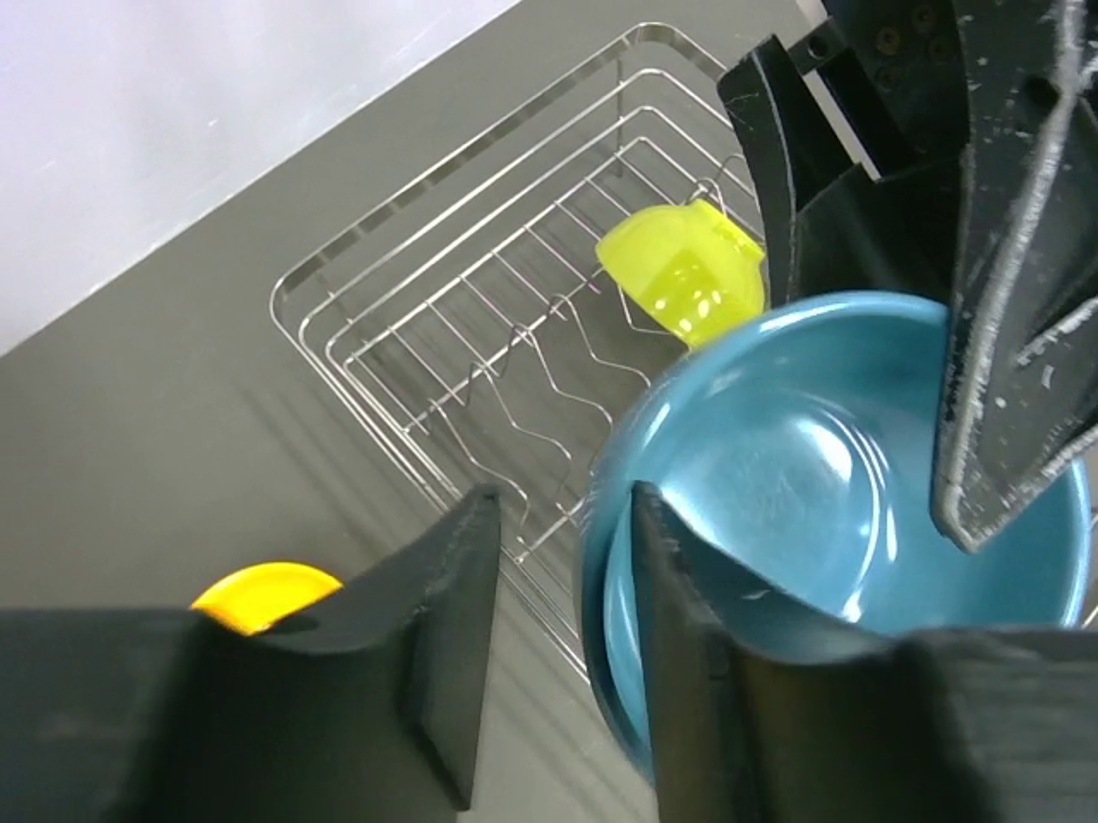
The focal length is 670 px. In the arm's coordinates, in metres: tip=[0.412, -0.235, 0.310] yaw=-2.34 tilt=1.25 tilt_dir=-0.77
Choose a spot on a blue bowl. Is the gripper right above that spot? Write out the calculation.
Blue bowl: at (786, 438)
Where the gripper would land: (561, 614)
Error right in the image ≈ 0.053 m
Error up in the image ≈ 0.017 m
Image right, in the arm's axes = (cos(yaw), sin(yaw)) = (cos(-2.34), sin(-2.34)) = (-0.696, -0.718)
Image up, in the arm's axes = (-sin(yaw), cos(yaw)) = (0.718, -0.696)
Move = error right · image right + error up · image up = 0.053 · (-0.696, -0.718) + 0.017 · (0.718, -0.696) = (-0.025, -0.050) m
Goal = tip + move = (0.412, -0.235) + (-0.025, -0.050) = (0.387, -0.285) m
Distance to move = √((-0.025)² + (-0.050)²) = 0.056 m
Lined up (within 0.02 m)? 0.056 ≥ 0.02, so no
